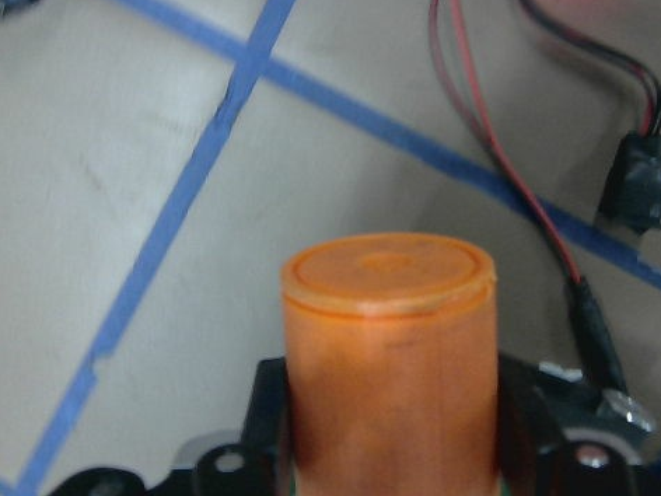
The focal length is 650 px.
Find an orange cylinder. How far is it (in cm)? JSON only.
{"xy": [388, 311], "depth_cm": 12.7}
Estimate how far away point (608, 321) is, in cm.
27.9
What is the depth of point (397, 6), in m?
0.260
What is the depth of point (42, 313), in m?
0.293
